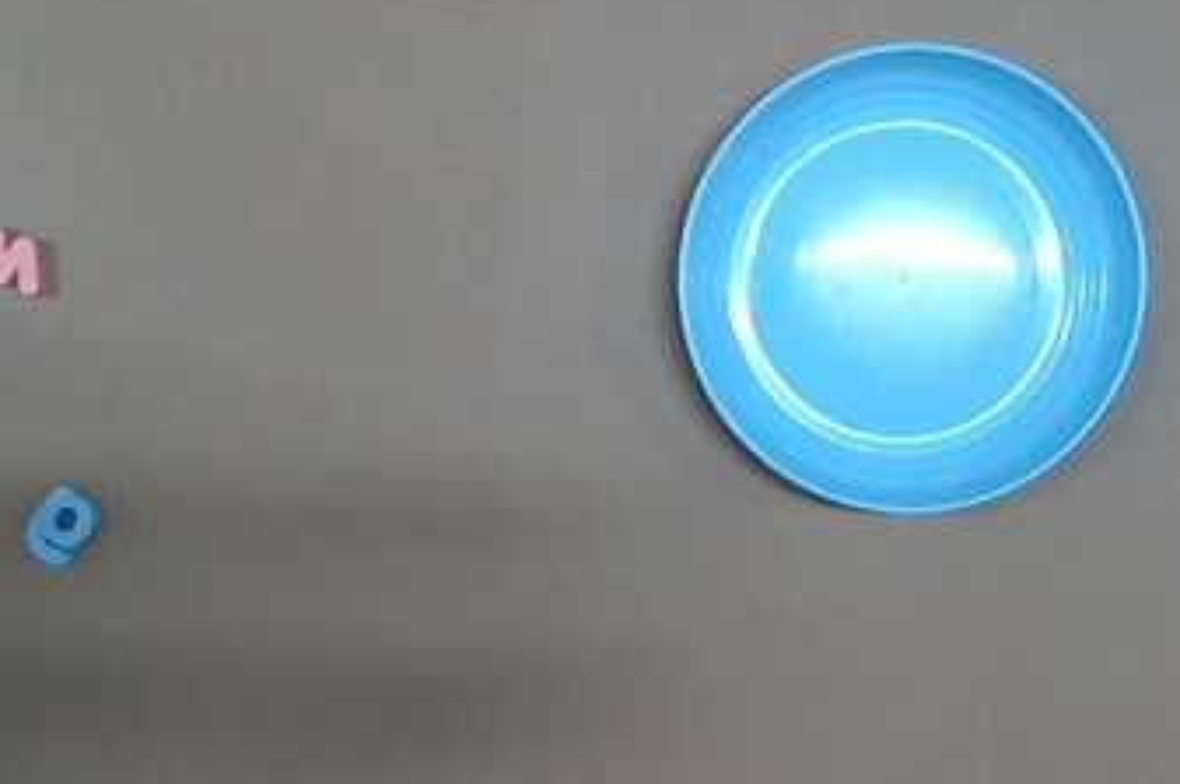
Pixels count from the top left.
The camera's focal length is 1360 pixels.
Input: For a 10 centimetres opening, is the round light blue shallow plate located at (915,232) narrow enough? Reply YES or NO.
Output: NO
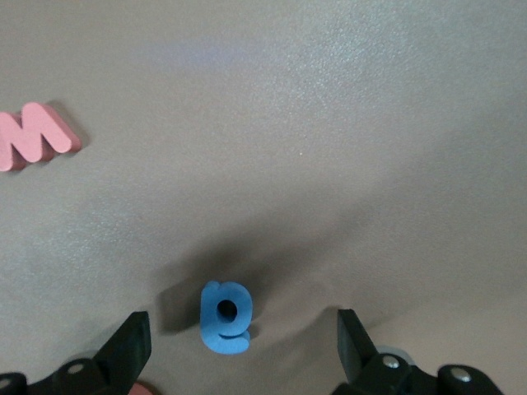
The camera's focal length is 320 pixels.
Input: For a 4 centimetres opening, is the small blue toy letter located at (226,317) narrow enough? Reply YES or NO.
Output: YES
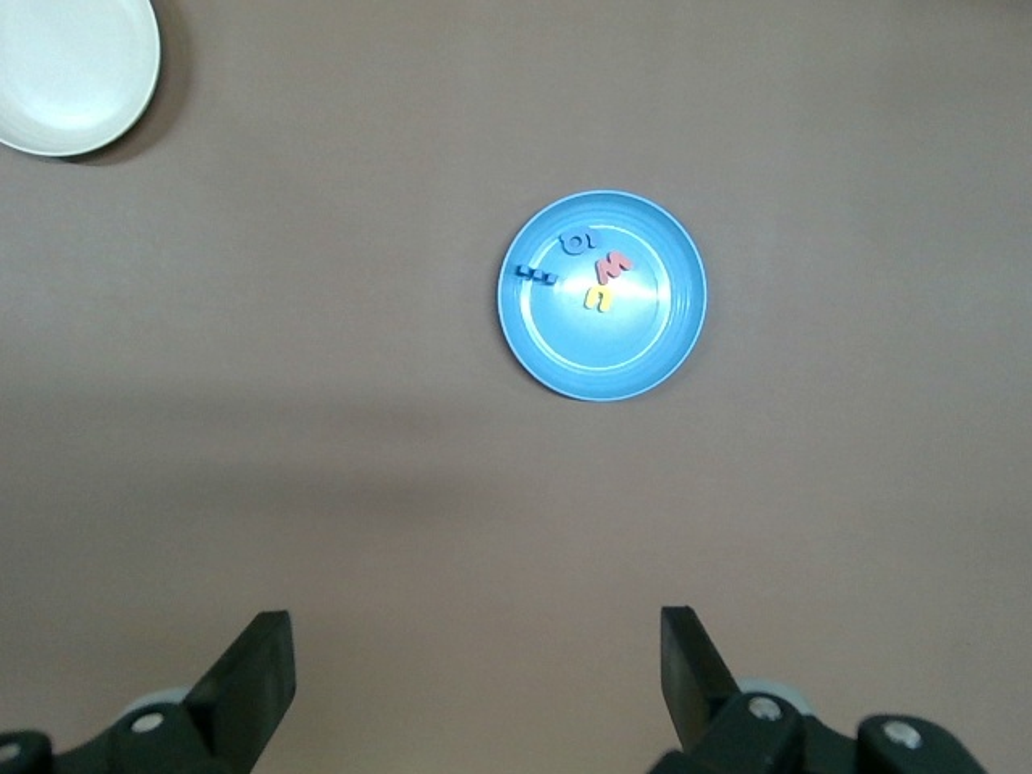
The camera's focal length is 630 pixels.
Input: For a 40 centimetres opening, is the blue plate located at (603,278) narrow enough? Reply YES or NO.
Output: YES
